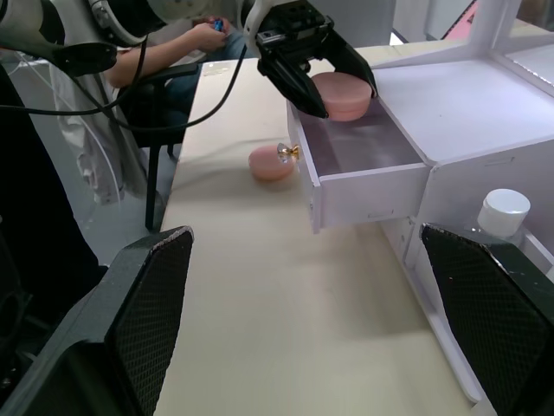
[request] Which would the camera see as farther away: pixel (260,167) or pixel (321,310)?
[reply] Pixel (260,167)
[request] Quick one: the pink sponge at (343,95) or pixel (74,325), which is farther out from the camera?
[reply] The pink sponge at (343,95)
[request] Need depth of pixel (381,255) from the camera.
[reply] 0.339 metres
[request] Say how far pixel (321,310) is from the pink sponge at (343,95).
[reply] 0.189 metres
